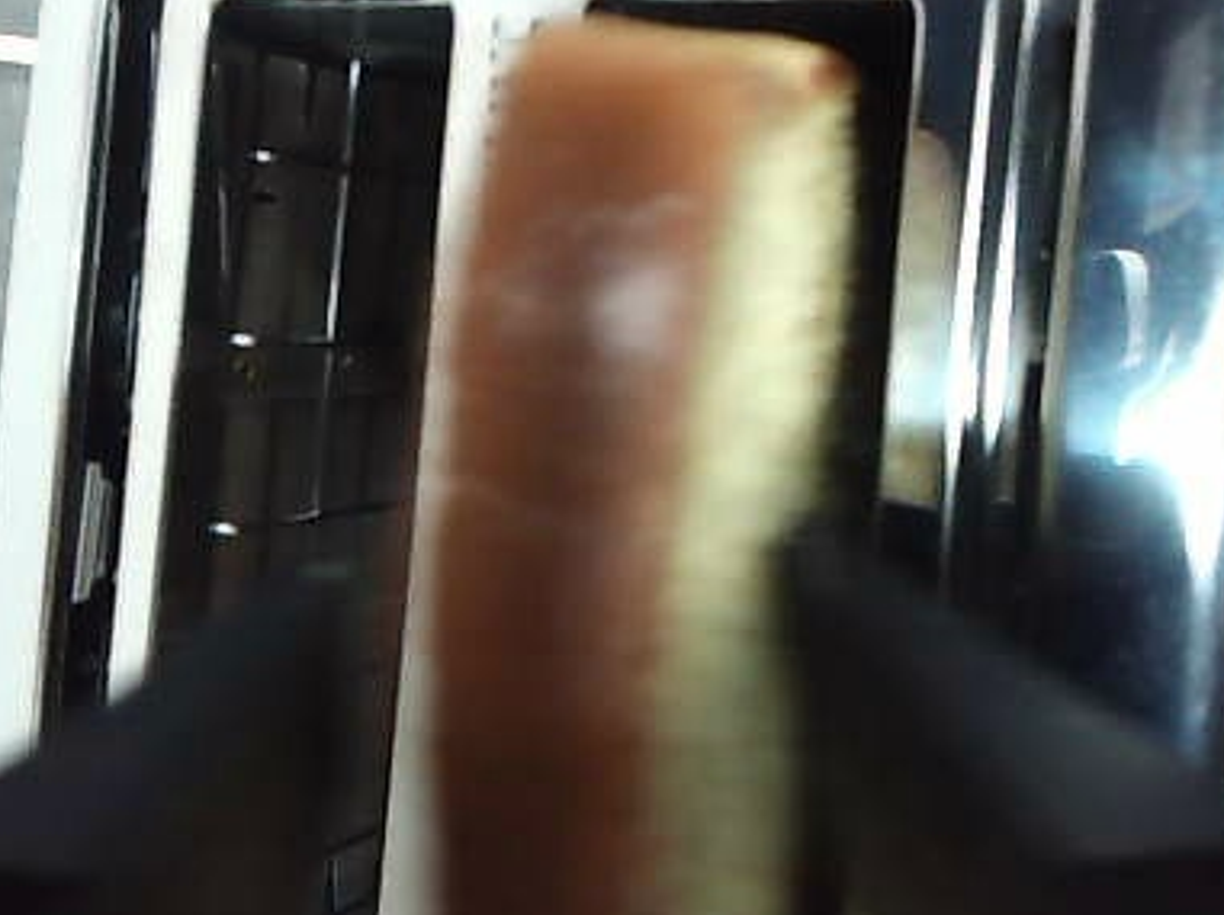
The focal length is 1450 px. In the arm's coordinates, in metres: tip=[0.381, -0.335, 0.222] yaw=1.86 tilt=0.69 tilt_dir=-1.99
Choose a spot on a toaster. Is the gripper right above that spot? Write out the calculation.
Toaster: at (1193, 142)
Going straight down, the gripper lands at: (576, 565)
Offset right in the picture ≈ 0.049 m
Offset up in the picture ≈ 0.038 m
Picture right, in the arm's axes = (cos(yaw), sin(yaw)) = (cos(1.86), sin(1.86)) = (-0.285, 0.958)
Picture up, in the arm's axes = (-sin(yaw), cos(yaw)) = (-0.958, -0.285)
Move = offset right × picture right + offset up × picture up = 0.049 × (-0.285, 0.958) + 0.038 × (-0.958, -0.285) = (-0.050, 0.036) m
New position = tip + move = (0.381, -0.335) + (-0.050, 0.036) = (0.331, -0.299) m
Length of the move = √((-0.050)² + 0.036²) = 0.062 m
Lined up (within 0.02 m)? 0.062 ≥ 0.02, so no
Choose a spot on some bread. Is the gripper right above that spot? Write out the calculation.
Bread: at (634, 463)
Going straight down, the gripper lands at: (576, 565)
Offset right in the picture ≈ 0.005 m
Offset up in the picture ≈ 0.010 m
Picture right, in the arm's axes = (cos(yaw), sin(yaw)) = (cos(1.86), sin(1.86)) = (-0.285, 0.958)
Picture up, in the arm's axes = (-sin(yaw), cos(yaw)) = (-0.958, -0.285)
Move = offset right × picture right + offset up × picture up = 0.005 × (-0.285, 0.958) + 0.010 × (-0.958, -0.285) = (-0.011, 0.002) m
New position = tip + move = (0.381, -0.335) + (-0.011, 0.002) = (0.370, -0.333) m
Length of the move = √((-0.011)² + 0.002²) = 0.011 m
Lined up (within 0.02 m)? 0.011 < 0.02, so yes
